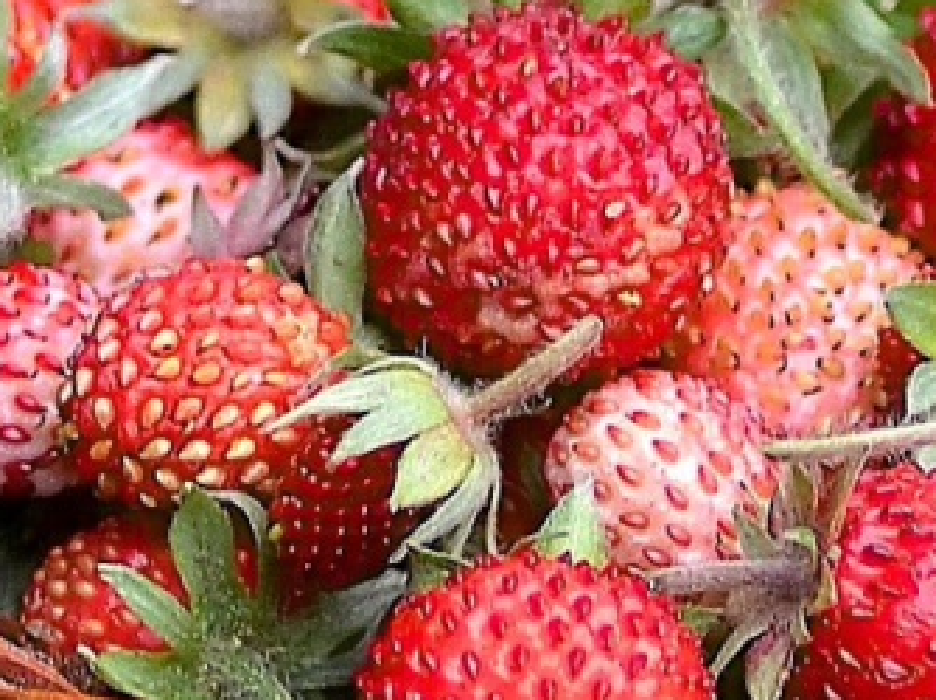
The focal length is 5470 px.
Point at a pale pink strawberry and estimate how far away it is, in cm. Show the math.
Position in the image: (800, 315)
Opposite edges: (774, 189), (828, 429)
Size in pixels = sqrt((828 - 774)^2 + (429 - 189)^2) = 246 px
True size ≈ 1.2 cm
Distance = focal length * true size / size in pixels = 5470 * 1.2 / 246 = 26.7 cm
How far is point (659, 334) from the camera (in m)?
0.248
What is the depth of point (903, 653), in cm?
23.6
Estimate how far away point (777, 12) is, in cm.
26.2
